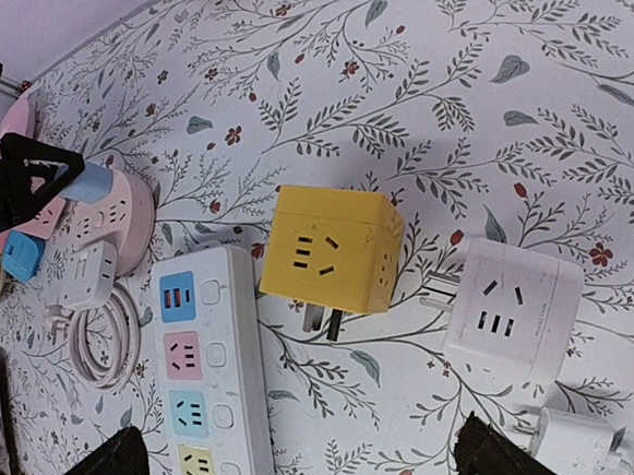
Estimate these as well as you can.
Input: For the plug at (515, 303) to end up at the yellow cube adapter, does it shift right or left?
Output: Left.
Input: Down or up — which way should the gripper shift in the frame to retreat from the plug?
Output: Down.
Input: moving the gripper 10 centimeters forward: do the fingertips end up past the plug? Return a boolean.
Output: True
